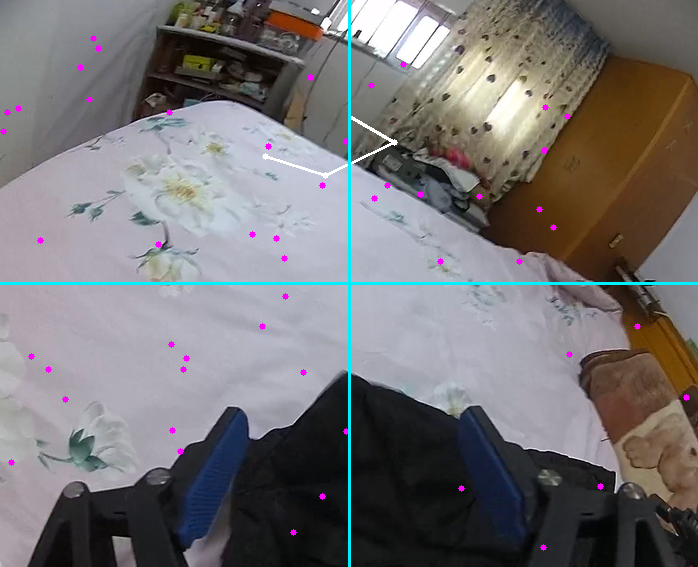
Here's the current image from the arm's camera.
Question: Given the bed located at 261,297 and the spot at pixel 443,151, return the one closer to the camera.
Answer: The bed located at 261,297

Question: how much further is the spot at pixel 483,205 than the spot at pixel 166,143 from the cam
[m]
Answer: 1.25 meters

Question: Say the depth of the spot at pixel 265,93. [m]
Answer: 1.28 meters

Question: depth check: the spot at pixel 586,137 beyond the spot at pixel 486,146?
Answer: No

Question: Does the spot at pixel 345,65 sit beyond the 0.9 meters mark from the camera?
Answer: Yes

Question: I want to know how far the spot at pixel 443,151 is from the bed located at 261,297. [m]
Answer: 1.54 meters

